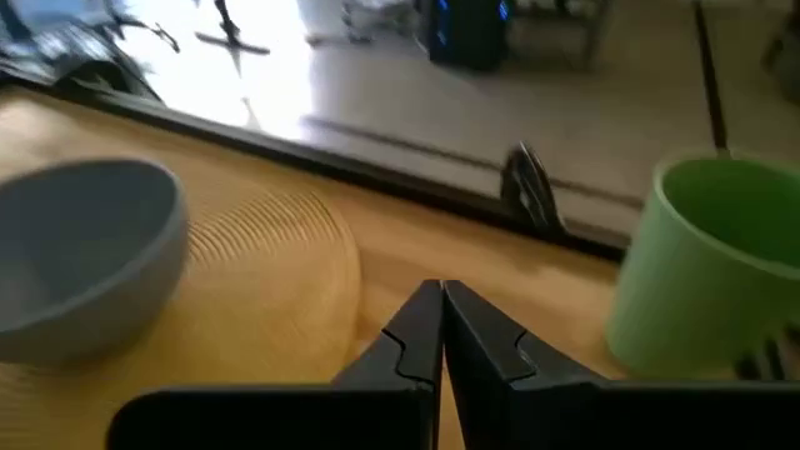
Question: Up or down, going by the wrist camera, to point the end effector at the round woven placemat located at <254, 325>?
Answer: Down.

Question: how far left-right is the round woven placemat located at <254, 325> relative to the hand
Answer: Left 11.4 centimeters.

Question: The distance from the gripper fingertips to the bowl located at <93, 213> is what?
Answer: 31.3 centimeters.

Question: How much more must the gripper move forward for its fingers to be level with the round woven placemat located at <254, 325>?
Answer: 13.6 centimeters.

